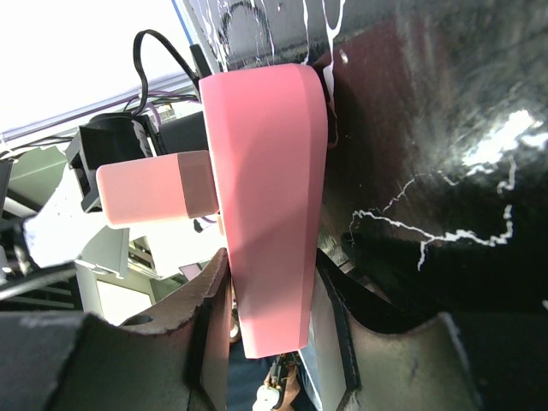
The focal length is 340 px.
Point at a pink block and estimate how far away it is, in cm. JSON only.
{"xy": [265, 113], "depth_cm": 7.9}
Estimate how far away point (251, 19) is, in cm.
13.1
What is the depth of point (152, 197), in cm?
13.2
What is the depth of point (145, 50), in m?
0.590
